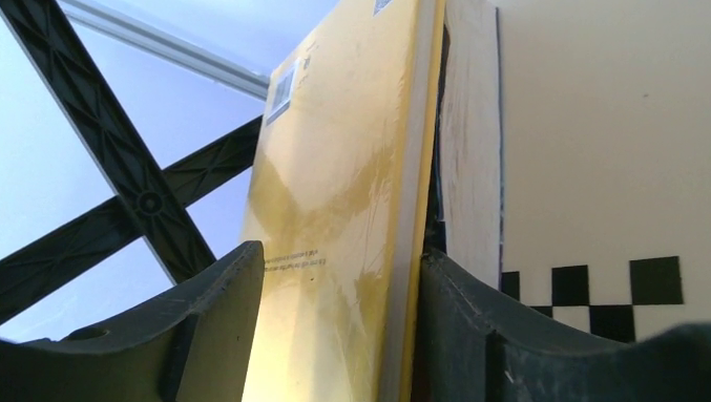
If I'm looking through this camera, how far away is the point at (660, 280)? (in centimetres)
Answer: 11.9
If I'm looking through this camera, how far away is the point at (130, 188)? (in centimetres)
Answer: 22.8
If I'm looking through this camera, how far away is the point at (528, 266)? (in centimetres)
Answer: 15.3
